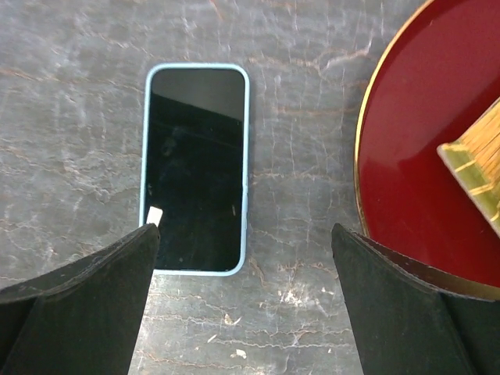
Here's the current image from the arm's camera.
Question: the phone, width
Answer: 75 millimeters

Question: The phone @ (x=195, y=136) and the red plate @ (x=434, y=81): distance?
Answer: Roughly 177 millimeters.

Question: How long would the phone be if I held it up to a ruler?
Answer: It measures roughly 150 millimeters.

